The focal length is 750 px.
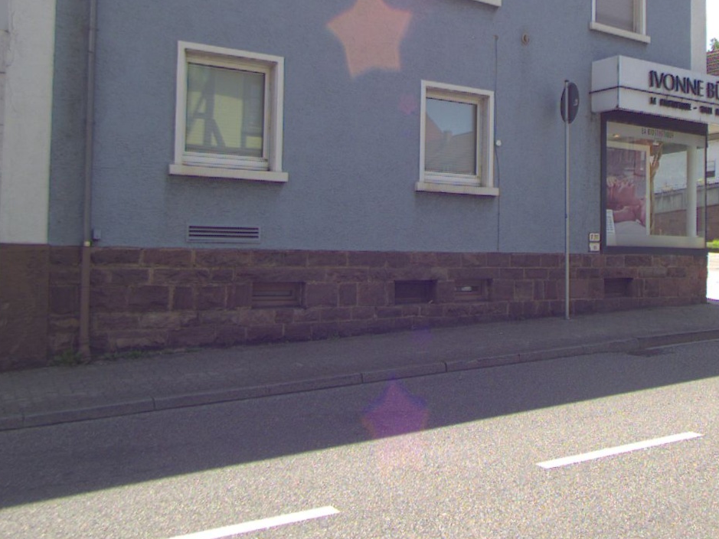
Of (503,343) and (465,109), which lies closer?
(503,343)

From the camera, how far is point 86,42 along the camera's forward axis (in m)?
8.04

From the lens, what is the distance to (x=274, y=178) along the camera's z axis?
924 cm

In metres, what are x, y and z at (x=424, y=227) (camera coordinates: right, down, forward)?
(0.91, -0.57, 10.34)

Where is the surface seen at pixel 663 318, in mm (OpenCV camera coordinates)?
(4435, 694, 10788)

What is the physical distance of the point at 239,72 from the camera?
9.20 m

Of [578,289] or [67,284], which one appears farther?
[578,289]

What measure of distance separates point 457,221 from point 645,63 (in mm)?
4158

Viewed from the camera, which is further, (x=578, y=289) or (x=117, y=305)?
(x=578, y=289)

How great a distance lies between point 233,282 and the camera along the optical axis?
9.00 metres

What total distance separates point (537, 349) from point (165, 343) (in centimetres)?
423

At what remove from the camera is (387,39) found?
9.98 metres

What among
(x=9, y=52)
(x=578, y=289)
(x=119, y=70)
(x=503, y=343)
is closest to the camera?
(x=9, y=52)

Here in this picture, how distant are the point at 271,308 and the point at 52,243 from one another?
2.54m

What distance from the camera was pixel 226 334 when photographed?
355 inches

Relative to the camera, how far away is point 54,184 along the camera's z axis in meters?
8.04

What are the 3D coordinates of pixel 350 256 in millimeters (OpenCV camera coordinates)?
(-111, -159, 9751)

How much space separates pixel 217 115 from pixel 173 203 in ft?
3.98

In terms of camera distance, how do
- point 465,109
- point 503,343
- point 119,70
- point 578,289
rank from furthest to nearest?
point 578,289
point 465,109
point 503,343
point 119,70

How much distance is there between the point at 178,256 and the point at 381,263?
106 inches

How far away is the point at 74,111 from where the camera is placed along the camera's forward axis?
8113mm

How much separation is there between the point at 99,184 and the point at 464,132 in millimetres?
5206

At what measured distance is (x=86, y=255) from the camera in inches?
322
